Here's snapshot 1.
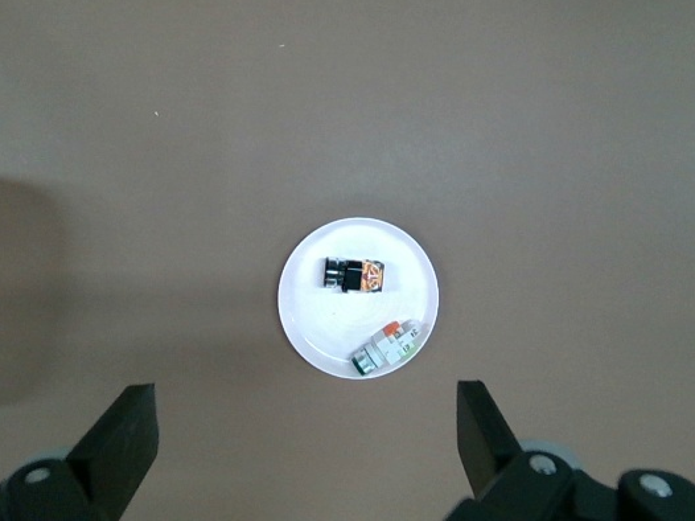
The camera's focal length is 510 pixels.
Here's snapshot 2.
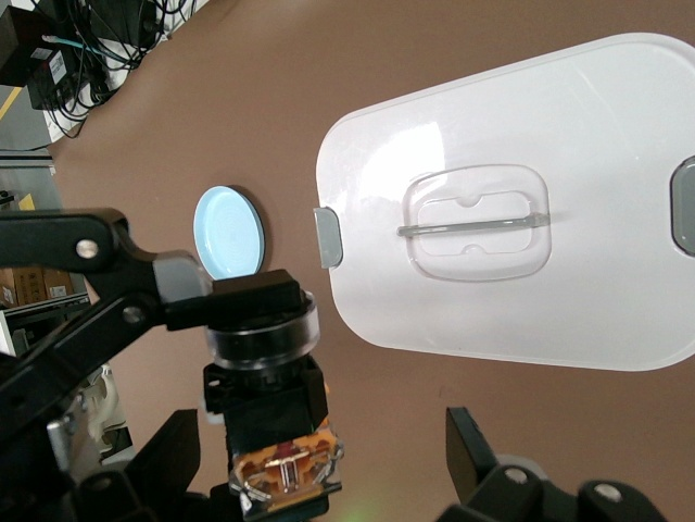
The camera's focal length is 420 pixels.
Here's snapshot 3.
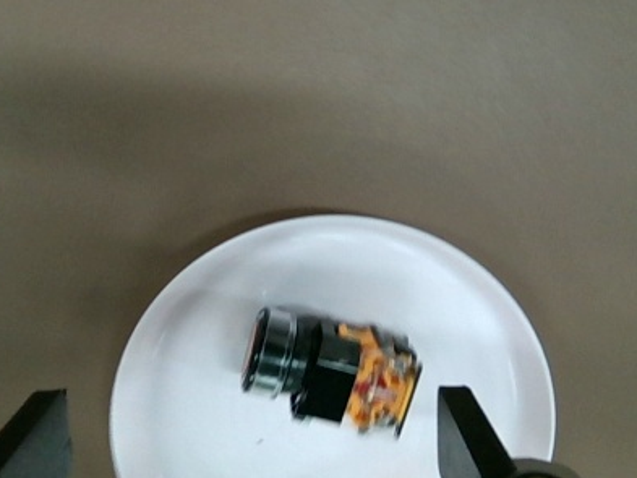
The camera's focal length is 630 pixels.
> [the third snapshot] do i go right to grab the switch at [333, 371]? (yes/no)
yes
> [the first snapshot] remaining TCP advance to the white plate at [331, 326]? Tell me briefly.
16.4 inches ahead.
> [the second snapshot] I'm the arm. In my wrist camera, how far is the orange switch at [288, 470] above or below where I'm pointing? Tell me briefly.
Looks like 3.1 inches down.
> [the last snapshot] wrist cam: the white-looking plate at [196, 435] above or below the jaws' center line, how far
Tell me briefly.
Nudge it 2.7 inches down.
